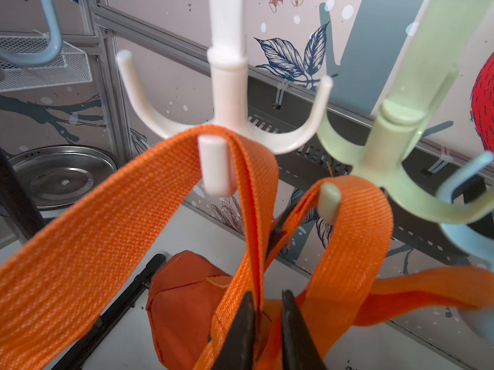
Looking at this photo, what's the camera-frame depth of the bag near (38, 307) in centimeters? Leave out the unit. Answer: 7.1
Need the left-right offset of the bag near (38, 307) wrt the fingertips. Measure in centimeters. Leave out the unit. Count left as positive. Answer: 7.9
